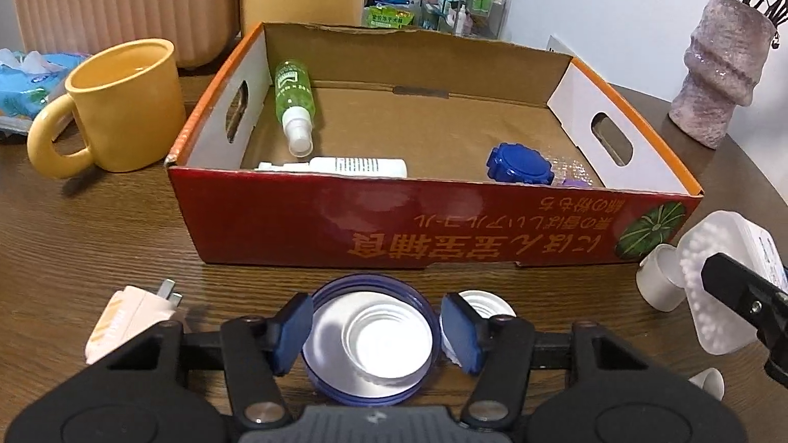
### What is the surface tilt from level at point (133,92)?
About 90 degrees

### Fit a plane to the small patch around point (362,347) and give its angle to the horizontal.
About 4 degrees

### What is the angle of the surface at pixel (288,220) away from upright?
About 3 degrees

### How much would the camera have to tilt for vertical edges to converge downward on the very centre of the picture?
About 45 degrees

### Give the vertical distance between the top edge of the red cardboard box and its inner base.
About 69 mm

